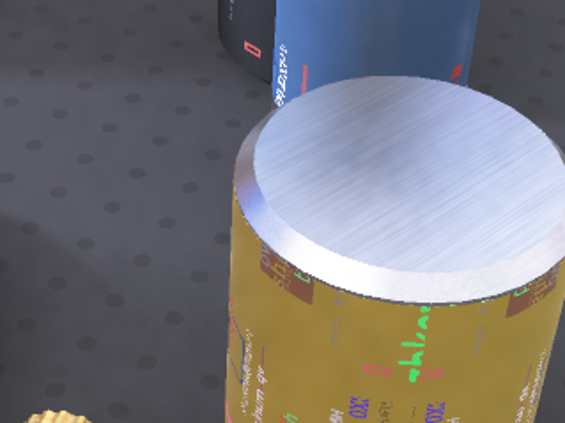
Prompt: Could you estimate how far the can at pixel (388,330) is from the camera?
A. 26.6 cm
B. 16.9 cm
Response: A.

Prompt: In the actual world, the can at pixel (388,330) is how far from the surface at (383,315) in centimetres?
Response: 0.4 cm

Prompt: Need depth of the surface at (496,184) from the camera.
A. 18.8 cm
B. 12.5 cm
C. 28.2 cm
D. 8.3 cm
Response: C.

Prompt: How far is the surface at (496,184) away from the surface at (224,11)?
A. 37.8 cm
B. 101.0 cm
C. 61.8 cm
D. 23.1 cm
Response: D.

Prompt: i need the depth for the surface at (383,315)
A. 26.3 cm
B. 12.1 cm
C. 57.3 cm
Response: A.

